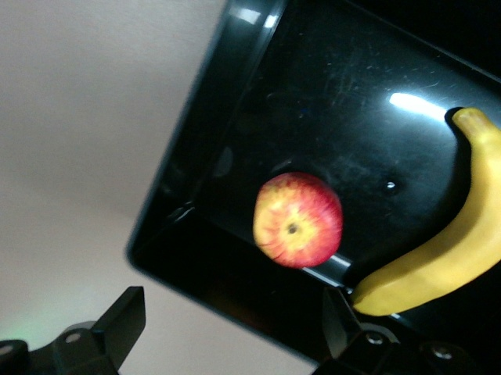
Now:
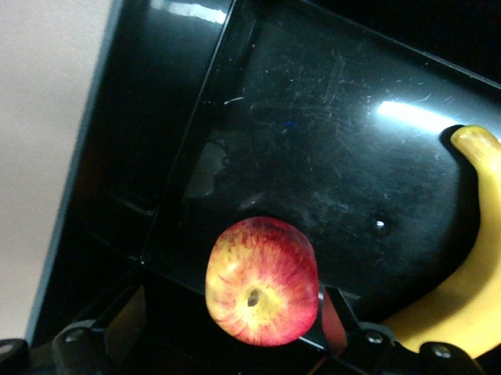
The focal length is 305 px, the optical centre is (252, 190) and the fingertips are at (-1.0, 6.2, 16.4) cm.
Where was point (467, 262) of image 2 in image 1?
[457, 217]
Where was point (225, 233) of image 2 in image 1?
[267, 182]
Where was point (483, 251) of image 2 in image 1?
[469, 207]
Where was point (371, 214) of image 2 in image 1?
[384, 176]
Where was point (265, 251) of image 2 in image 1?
[305, 192]
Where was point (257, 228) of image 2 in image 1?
[296, 177]
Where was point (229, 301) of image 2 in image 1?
[275, 228]
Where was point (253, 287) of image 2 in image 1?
[293, 220]
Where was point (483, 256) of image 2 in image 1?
[469, 211]
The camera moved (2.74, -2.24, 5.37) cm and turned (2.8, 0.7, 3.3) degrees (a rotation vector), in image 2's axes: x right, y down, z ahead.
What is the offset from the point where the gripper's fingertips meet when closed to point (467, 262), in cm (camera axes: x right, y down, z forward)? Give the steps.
Match in image 1: (457, 217)
Lens distortion: small
Without the rotation = (457, 217) rotated by (-2.8, -0.7, -3.3) degrees = (454, 220)
Shift in y = 220 - 262 = -42 px
Pixels from centre = 220 - 190 = 30 px
Depth = (focal length * move down - pixels from centre * move ahead) / shift = (305 * (-2.24) - 30 * 5.37) / (-42) = (-683.2 - 161.1) / (-42) = -844.3 / (-42) = 20.1 cm
Right of the camera ≈ 14.4 cm
Down from the camera ≈ 4.8 cm
From the fingertips = (right, down, depth) - fingertips = (14.4, 4.8, 20.1) - (-1.0, 6.2, 16.4) = (15.4, -1.4, 3.7) cm
Between the fingers? no
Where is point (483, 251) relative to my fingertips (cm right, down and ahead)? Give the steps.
Match in image 1: (469, 207)
Lens distortion: small
Without the rotation = (469, 207) rotated by (-2.8, -0.7, -3.3) degrees = (465, 209)
Shift in y = 209 - 251 = -42 px
Pixels from centre = 209 - 190 = 19 px
Depth = (focal length * move down - pixels from centre * move ahead) / shift = (305 * (-2.24) - 19 * 5.37) / (-42) = (-683.2 - 102.03) / (-42) = -785.23 / (-42) = 18.7 cm
Right of the camera = (x - centre x) * depth / focal length = (483 - 252) * 18.7 / 305 = 14.2 cm
Down from the camera = (y - centre y) * depth / focal length = (251 - 190) * 18.7 / 305 = 3.7 cm
From the fingertips = (right, down, depth) - fingertips = (14.2, 3.7, 18.7) - (-1.0, 6.2, 16.4) = (15.2, -2.5, 2.3) cm
Between the fingers? no
